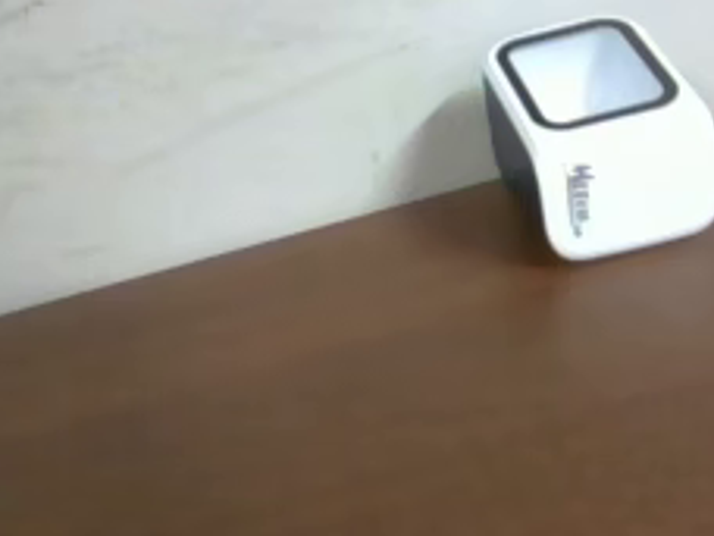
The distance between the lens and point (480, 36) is 63.1 cm.
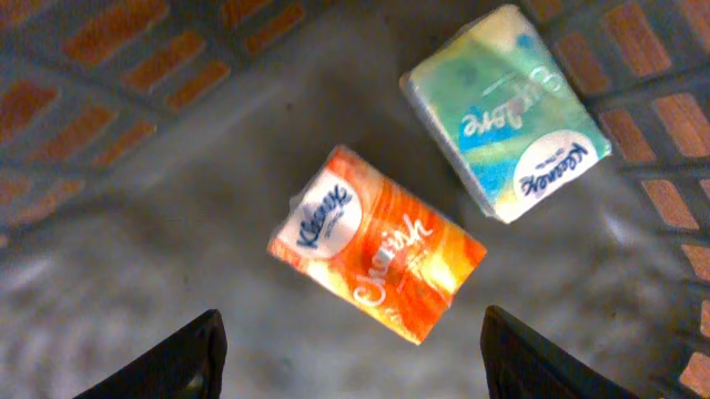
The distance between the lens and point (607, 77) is 14.0 cm.
